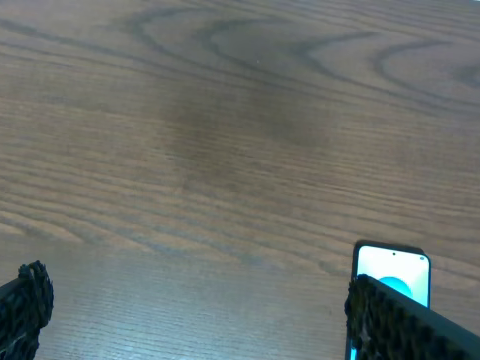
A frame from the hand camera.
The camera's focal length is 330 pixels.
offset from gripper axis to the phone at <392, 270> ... Right by 19.3 cm and down by 15.0 cm
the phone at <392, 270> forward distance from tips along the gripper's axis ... 17.9 cm
